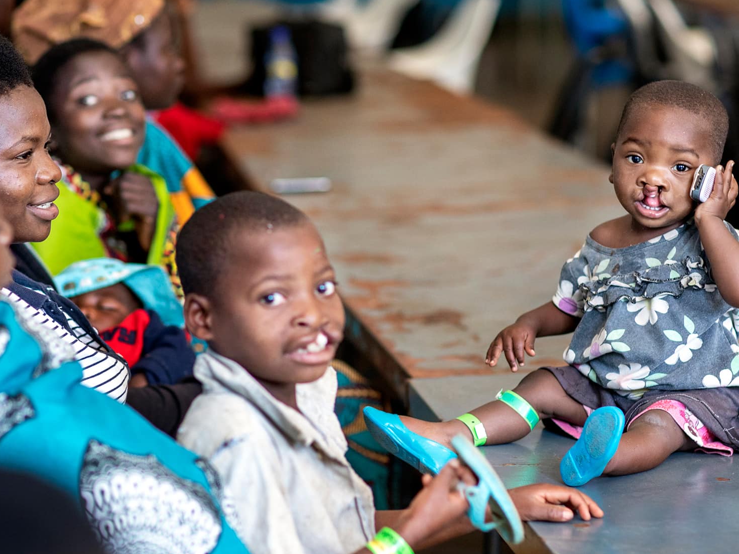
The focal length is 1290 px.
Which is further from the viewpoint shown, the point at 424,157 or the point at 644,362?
the point at 424,157

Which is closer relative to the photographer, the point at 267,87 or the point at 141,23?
the point at 141,23

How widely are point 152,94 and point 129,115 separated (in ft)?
2.12

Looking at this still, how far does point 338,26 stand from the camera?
4.97 m

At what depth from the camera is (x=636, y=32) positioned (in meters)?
6.79

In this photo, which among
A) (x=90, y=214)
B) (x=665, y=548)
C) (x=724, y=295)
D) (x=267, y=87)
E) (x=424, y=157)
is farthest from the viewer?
(x=267, y=87)

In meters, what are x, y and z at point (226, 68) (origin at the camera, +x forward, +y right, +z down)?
(5.79, -0.65, -0.94)

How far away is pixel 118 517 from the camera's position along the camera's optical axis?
113 centimetres

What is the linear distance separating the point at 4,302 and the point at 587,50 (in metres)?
6.53

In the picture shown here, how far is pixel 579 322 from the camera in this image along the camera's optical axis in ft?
6.22

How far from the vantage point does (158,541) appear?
3.73ft

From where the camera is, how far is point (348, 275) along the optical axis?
2.61 m

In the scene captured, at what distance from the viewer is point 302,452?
56.5 inches

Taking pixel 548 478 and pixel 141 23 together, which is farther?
pixel 141 23

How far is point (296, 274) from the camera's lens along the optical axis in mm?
1445

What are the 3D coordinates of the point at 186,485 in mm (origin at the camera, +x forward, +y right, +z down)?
(1174, -168, 192)

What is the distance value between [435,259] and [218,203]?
4.23ft

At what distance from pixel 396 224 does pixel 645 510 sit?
1626 mm

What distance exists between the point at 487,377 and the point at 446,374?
6 centimetres

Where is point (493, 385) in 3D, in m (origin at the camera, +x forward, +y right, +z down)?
(1.96, 0.19, 0.16)

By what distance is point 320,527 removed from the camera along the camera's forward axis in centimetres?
141

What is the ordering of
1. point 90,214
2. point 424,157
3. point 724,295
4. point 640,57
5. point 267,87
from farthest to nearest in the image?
1. point 640,57
2. point 267,87
3. point 424,157
4. point 90,214
5. point 724,295

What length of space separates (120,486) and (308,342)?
365mm
